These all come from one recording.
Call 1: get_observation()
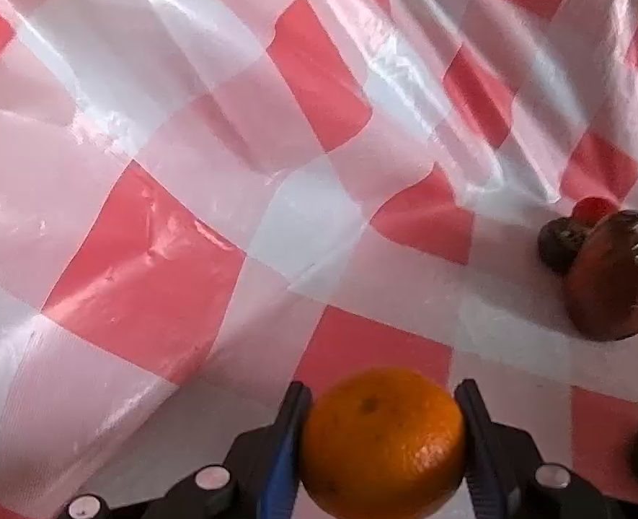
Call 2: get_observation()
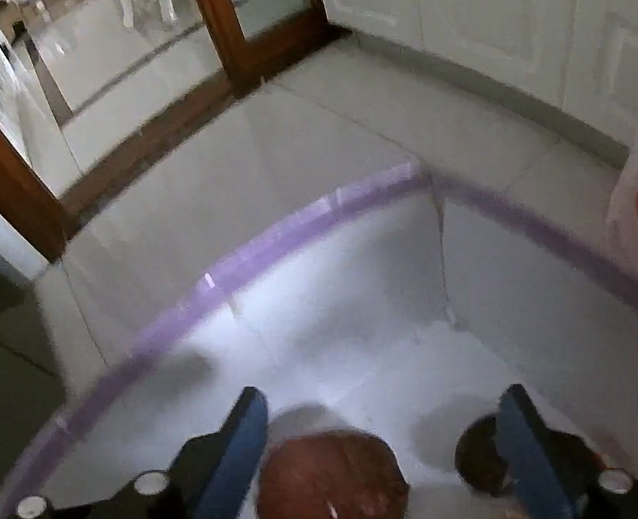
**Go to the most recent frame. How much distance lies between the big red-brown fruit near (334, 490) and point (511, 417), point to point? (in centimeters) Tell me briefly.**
Somewhere around 8.9 cm.

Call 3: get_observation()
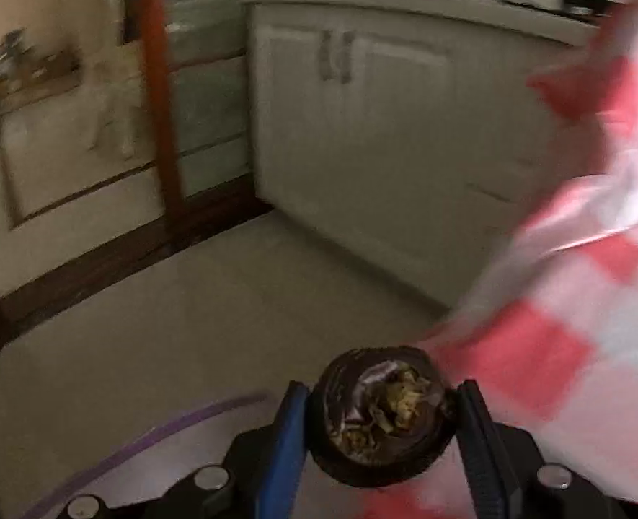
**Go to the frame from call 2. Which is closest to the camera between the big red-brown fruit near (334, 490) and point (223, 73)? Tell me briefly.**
The big red-brown fruit near (334, 490), it seems.

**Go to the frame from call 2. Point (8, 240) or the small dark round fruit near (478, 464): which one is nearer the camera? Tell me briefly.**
The small dark round fruit near (478, 464) is closer.

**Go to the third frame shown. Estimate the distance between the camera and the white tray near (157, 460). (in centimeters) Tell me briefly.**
Around 26.9 cm.

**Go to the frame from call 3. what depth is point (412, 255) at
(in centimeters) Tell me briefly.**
It's 104.5 cm away.

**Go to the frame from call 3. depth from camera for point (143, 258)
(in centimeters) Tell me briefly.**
Approximately 138.6 cm.

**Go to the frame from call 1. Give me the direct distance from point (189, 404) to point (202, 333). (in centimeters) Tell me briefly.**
~2.5 cm

